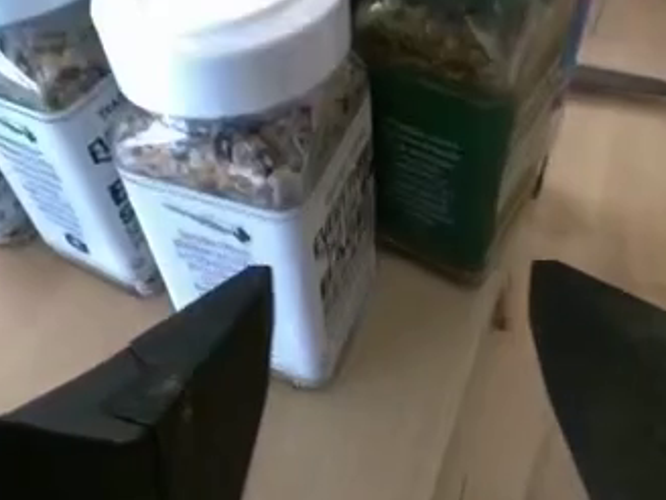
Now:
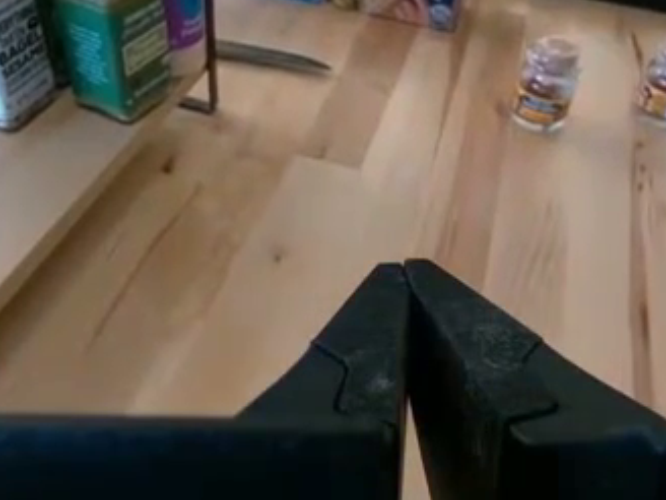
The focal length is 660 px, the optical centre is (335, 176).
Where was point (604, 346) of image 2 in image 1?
out of view
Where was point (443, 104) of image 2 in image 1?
out of view
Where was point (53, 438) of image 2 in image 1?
on the gripper
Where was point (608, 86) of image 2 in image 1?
out of view
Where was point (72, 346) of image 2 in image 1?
out of view
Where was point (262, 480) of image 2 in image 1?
on the gripper
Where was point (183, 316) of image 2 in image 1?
out of view
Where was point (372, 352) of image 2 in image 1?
on the gripper
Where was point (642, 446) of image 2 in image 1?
on the gripper
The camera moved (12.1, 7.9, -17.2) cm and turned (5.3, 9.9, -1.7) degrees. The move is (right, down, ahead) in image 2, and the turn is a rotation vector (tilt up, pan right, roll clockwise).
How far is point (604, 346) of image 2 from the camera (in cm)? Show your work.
In image 1: out of view, so can't triangulate
Depth by eye ≈ 32.9 cm
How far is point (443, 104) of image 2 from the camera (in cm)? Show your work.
In image 1: out of view, so can't triangulate
Depth by eye ≈ 48.1 cm
